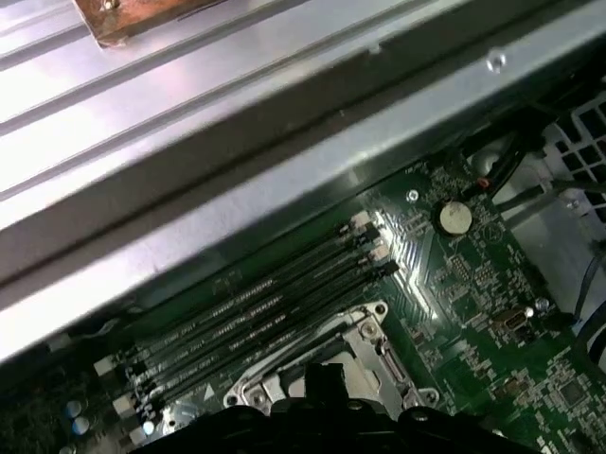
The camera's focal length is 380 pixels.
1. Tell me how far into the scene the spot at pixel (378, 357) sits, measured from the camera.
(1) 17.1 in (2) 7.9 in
2
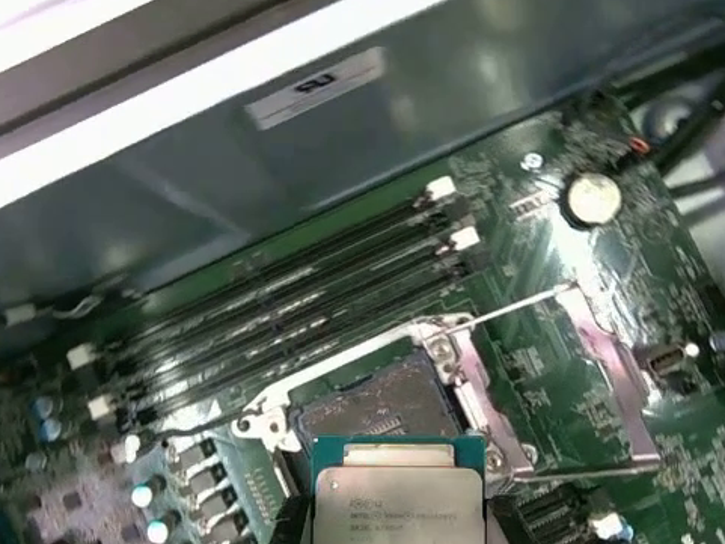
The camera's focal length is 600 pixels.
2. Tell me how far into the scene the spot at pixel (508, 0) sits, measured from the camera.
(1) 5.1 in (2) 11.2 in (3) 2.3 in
1
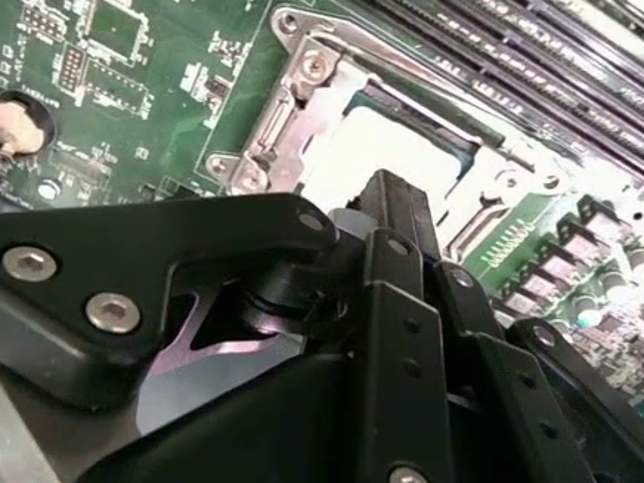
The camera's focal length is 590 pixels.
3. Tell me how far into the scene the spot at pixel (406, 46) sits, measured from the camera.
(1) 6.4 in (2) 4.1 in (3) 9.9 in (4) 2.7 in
1
